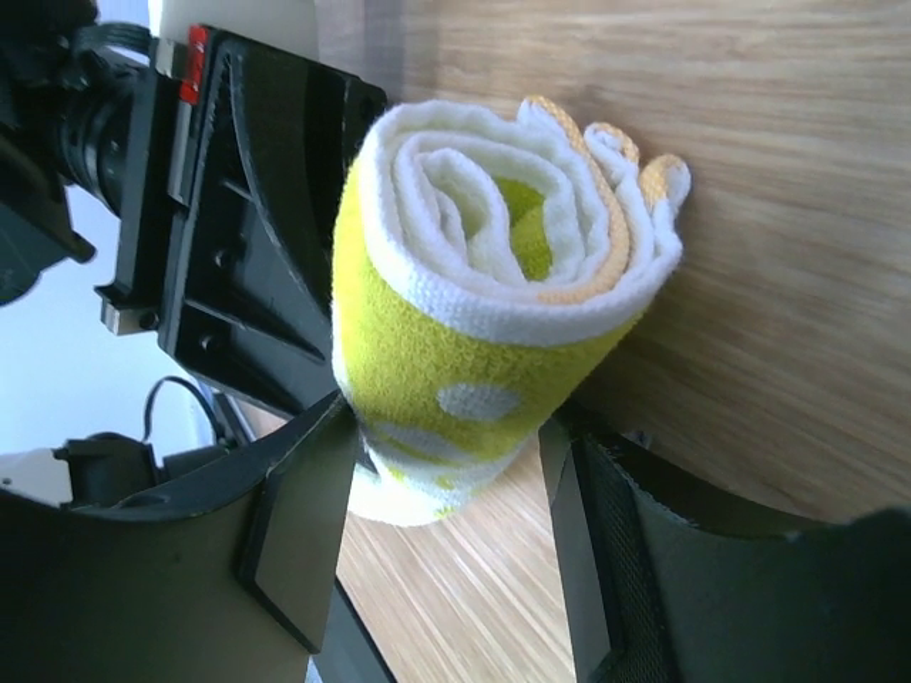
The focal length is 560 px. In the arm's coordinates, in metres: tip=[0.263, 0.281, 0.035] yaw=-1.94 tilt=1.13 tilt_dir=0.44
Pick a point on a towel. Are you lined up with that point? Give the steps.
Towel: at (504, 248)
Where the gripper would land if it went straight down: (522, 393)
Error right in the picture ≈ 0.043 m, after correcting for the viewing angle (in raw pixels, the point is left of the landing spot)
Error up in the picture ≈ 0.044 m
Picture right, in the arm's axes = (cos(yaw), sin(yaw)) = (cos(-1.94), sin(-1.94)) = (-0.361, -0.933)
Picture up, in the arm's axes = (-sin(yaw), cos(yaw)) = (0.933, -0.361)
Move = error right × picture right + error up × picture up = 0.043 × (-0.361, -0.933) + 0.044 × (0.933, -0.361) = (0.026, -0.056) m
New position = tip + move = (0.263, 0.281) + (0.026, -0.056) = (0.289, 0.225) m
Length of the move = √(0.026² + (-0.056)²) = 0.062 m
Lined up (within 0.02 m)? 0.062 ≥ 0.02, so no
